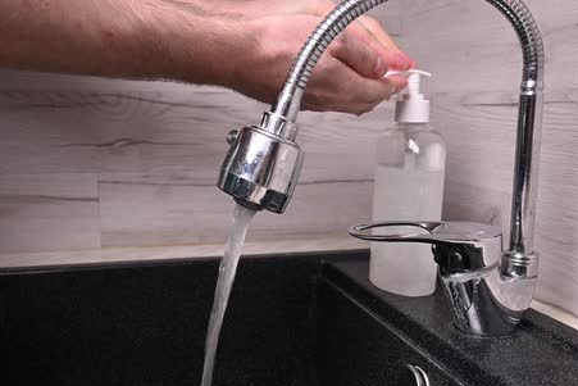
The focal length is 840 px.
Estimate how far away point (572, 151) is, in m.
0.75
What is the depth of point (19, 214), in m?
0.94
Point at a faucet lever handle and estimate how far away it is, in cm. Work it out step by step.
Location: (444, 240)
Edge pixels: (351, 227), (501, 250)
Size in the image = sqrt((501 - 351)^2 + (250 - 227)^2) = 152 px
Actual size ≈ 12.9 cm
Depth = focal length * actual size / size in the image = 840 * 12.9 / 152 = 71.3 cm
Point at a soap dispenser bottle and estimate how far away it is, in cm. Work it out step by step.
Location: (408, 193)
Edge pixels: (403, 293), (415, 69)
Size in the image = sqrt((415 - 403)^2 + (293 - 69)^2) = 224 px
Actual size ≈ 21.8 cm
Depth = focal length * actual size / size in the image = 840 * 21.8 / 224 = 81.8 cm
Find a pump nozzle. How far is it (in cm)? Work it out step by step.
Location: (413, 100)
Edge pixels: (410, 122), (418, 69)
Size in the image = sqrt((418 - 410)^2 + (122 - 69)^2) = 54 px
Actual size ≈ 4.9 cm
Depth = focal length * actual size / size in the image = 840 * 4.9 / 54 = 76.2 cm
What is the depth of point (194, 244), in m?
0.99
